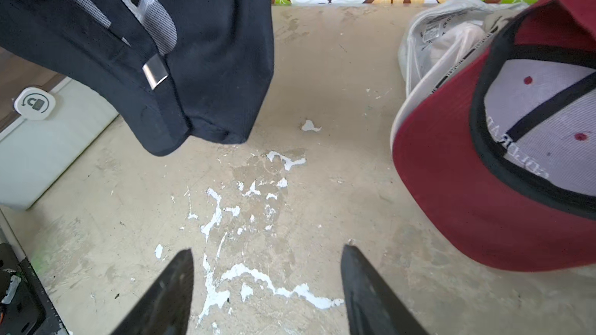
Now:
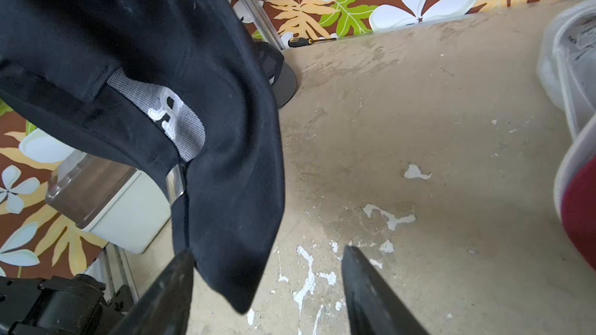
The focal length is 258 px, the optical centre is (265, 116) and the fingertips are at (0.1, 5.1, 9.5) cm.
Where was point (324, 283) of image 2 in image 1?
[229, 215]
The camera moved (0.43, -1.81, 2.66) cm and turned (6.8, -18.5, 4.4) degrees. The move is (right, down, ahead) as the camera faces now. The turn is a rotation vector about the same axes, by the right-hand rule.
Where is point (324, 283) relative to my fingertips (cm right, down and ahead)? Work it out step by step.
Match in image 1: (229, 215)
Lens distortion: small, but non-square pixels can throw off triangulation
Depth ≈ 30.9 cm
Right of the camera ≈ 7.0 cm
Down from the camera ≈ 18.6 cm
Offset = (right, down, depth) - fingertips = (7.0, 18.6, 30.9) - (0.1, 5.1, 9.5) = (6.9, 13.5, 21.4) cm
Between the fingers? no
